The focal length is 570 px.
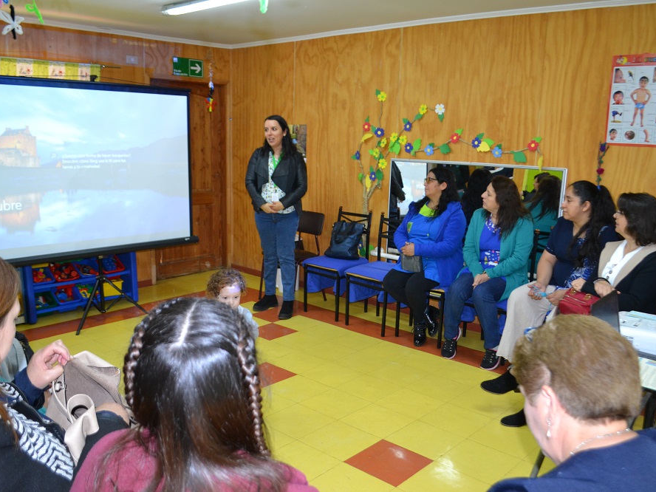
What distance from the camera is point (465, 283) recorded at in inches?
163

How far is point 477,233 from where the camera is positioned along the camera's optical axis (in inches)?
164

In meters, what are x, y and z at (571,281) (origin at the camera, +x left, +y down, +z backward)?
(-1.56, 0.23, -3.62)

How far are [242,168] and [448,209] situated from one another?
302cm

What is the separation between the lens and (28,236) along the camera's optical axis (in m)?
4.26

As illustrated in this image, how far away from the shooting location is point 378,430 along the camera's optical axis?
3.11 m

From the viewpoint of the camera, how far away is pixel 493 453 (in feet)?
9.49

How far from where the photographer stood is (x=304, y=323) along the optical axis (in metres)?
4.89

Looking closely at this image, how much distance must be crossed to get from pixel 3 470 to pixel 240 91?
19.4 ft

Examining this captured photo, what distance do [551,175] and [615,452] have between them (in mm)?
3489

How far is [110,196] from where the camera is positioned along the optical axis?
4644 millimetres

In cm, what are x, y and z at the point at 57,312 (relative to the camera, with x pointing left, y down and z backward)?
(244, 60, -513)

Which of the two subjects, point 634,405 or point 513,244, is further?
point 513,244

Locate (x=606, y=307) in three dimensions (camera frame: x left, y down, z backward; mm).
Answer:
(-1184, 263, -2407)

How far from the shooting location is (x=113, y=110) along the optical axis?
14.9 feet

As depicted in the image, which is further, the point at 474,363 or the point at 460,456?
the point at 474,363

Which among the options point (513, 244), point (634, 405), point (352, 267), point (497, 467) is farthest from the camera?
point (352, 267)

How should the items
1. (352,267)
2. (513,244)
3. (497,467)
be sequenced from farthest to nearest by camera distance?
(352,267) → (513,244) → (497,467)

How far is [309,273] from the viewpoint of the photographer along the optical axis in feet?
17.3

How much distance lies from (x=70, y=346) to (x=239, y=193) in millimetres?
2934

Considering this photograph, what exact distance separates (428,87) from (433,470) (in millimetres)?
3301

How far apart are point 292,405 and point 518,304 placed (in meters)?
1.60
